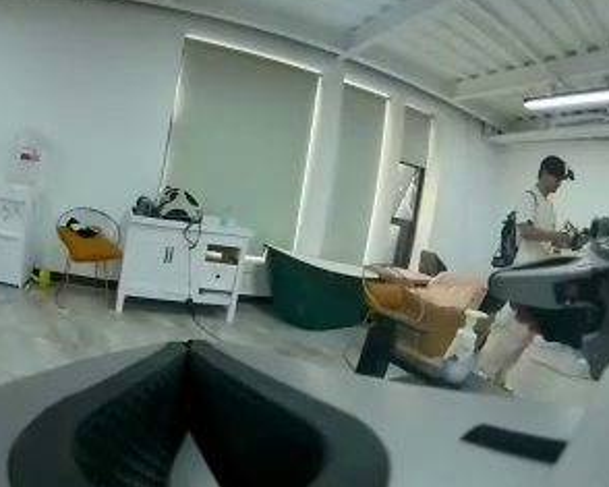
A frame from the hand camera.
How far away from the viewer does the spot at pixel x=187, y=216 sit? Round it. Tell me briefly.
Estimated at 2.3 m.
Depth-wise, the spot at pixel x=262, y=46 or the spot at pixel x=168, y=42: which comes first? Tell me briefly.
The spot at pixel x=168, y=42 is the nearer one.
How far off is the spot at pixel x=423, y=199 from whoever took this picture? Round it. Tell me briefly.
The spot at pixel x=423, y=199 sits about 4.4 m away.
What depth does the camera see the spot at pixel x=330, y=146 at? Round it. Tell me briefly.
Somewhere near 3.3 m.
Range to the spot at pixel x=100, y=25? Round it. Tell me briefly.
Approximately 1.9 m.
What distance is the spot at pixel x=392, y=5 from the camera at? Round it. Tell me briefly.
Approximately 2.4 m.
